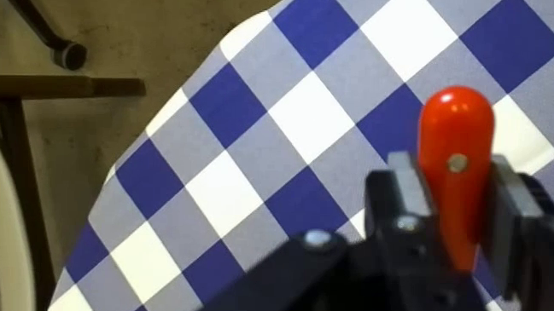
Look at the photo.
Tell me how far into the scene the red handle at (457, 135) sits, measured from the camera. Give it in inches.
~5.9 in.
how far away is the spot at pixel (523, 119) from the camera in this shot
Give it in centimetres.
~33.8 cm.
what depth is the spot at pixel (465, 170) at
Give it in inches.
~6.0 in.
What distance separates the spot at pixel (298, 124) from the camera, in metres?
~0.397 m.
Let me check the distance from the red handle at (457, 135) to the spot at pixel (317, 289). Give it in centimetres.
~6.3 cm.
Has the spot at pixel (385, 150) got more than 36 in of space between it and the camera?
No.
